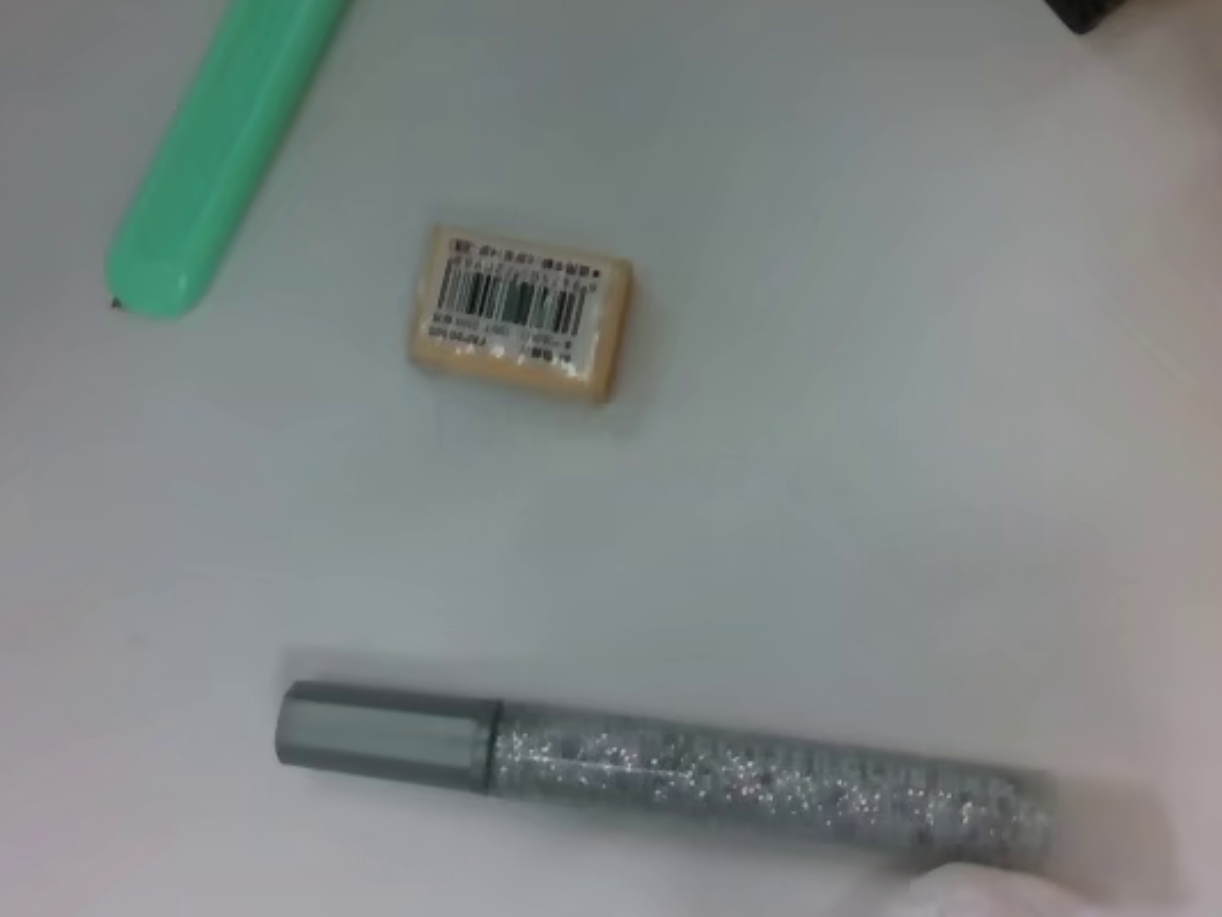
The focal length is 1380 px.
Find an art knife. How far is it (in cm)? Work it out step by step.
Pixel: (262, 72)
Edges: (216, 31), (313, 78)
Apparent size = √((313 − 216)² + (78 − 31)²) = 108 px
Physical size ≈ 1.8 cm
Distance from the camera = focal length × physical size / apparent size = 1380 × 1.8 / 108 = 23.0 cm
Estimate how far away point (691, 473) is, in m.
0.219
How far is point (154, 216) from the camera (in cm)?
22.7
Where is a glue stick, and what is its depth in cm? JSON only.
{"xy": [663, 769], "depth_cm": 20.0}
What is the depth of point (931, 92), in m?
0.226
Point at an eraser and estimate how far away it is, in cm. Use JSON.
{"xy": [528, 308], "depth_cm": 21.3}
